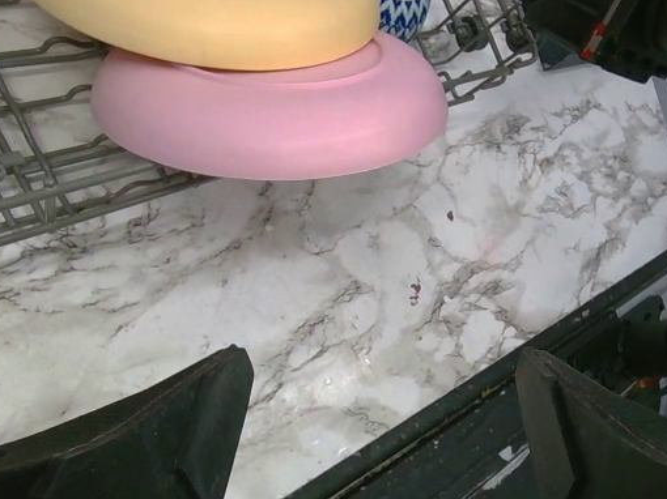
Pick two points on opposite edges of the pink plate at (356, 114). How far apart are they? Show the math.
Physical span ≈ 17.9 cm
Edges: (98, 121), (445, 99)
Span in pixels = √((445 - 98)² + (121 - 99)²) = 348 px
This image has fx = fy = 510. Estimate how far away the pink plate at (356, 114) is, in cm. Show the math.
Distance from the camera = focal length · physical span / span in pixels = 510 · 17.9 / 348 = 26.2 cm
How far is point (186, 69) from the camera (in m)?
0.243
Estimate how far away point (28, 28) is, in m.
0.293
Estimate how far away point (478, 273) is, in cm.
47.6
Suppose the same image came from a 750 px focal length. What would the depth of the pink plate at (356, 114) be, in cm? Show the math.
Distance from the camera = focal length · physical span / span in pixels = 750 · 17.9 / 348 = 38.6 cm
